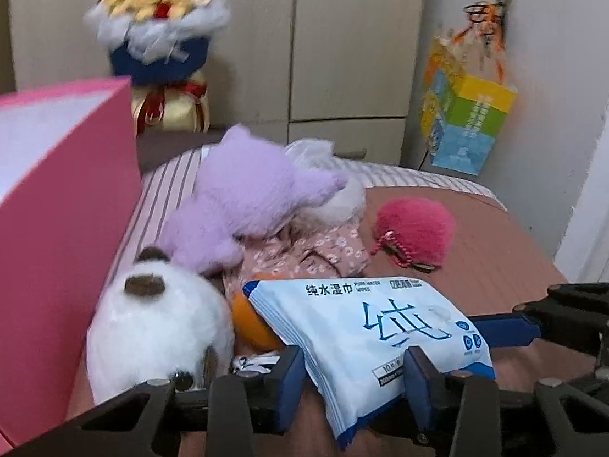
1. Where in the image can you see a white plush?
column 160, row 329
2. Find the purple plush and give the pixel.
column 248, row 197
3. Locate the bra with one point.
I can't see the bra here.
4. Estimate depth: the colourful paper bag.
About 70.5 centimetres from the camera.
